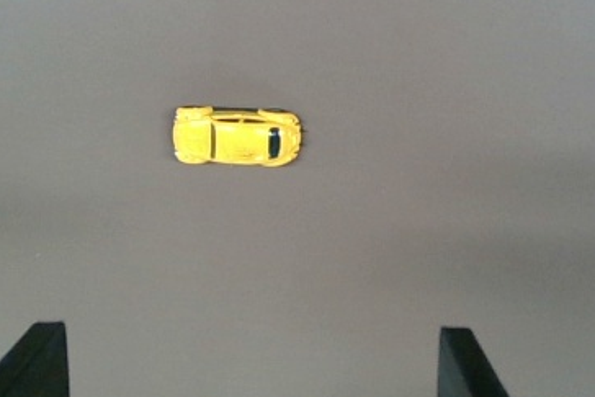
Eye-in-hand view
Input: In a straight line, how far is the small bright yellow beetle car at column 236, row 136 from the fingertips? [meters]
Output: approximately 0.354 meters
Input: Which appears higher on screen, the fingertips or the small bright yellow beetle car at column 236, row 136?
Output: the small bright yellow beetle car at column 236, row 136
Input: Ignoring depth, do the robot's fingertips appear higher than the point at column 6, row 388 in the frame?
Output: yes
